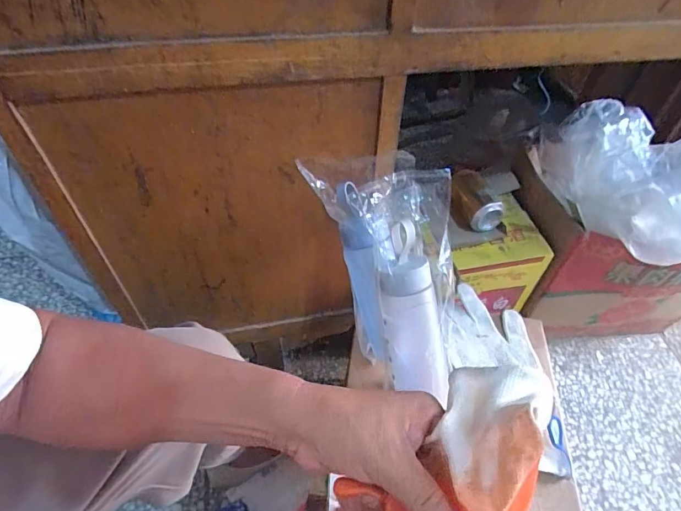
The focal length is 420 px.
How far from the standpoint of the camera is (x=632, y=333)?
96.7 cm

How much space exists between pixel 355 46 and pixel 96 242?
358mm

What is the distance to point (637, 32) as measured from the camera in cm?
47.3

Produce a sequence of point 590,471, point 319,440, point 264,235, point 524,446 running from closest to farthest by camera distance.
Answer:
point 524,446 < point 319,440 < point 264,235 < point 590,471

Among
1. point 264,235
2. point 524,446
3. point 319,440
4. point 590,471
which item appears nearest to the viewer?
point 524,446

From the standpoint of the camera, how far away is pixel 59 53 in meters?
0.365

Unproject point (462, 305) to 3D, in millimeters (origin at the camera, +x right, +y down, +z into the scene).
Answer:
(191, 78, 646)

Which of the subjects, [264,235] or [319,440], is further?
[264,235]

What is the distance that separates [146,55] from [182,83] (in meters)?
0.034

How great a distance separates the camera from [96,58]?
0.371 m

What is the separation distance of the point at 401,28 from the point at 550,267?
0.563 meters

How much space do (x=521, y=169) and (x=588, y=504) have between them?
654mm

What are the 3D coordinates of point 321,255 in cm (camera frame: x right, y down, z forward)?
(-2.7, 0.1, 61.2)

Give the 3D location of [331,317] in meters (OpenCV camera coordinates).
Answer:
(-0.015, 0.108, 0.728)

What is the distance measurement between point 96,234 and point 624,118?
90.7 cm

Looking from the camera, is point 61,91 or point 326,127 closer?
point 61,91

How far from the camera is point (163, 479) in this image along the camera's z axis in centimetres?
38.2

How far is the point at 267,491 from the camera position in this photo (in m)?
0.712

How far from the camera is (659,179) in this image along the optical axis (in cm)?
74.5

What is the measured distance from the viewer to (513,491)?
21.0 cm

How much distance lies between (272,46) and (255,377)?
29.2 cm

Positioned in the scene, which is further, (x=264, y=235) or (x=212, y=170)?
(x=264, y=235)

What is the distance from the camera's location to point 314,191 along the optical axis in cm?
50.9
